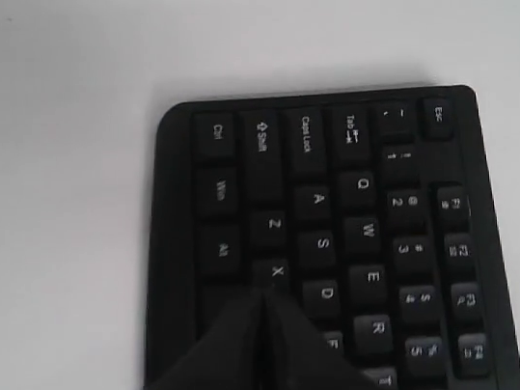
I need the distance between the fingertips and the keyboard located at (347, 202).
0.091 meters.

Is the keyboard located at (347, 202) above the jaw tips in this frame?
Yes.

